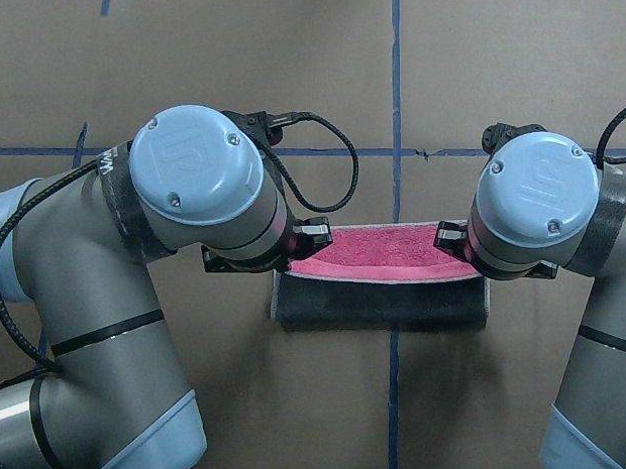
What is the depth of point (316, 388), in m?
0.79
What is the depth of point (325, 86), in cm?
93.2
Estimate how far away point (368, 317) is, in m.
0.81
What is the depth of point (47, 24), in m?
0.97
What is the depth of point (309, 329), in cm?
81.7
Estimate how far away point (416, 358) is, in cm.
80.0
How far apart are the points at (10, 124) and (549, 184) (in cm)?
75.7
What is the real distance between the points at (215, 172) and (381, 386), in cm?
41.5
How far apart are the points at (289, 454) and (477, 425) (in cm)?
20.8
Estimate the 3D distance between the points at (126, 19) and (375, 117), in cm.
37.5
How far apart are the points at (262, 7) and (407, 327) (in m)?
0.49
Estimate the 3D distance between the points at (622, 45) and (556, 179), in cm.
57.6
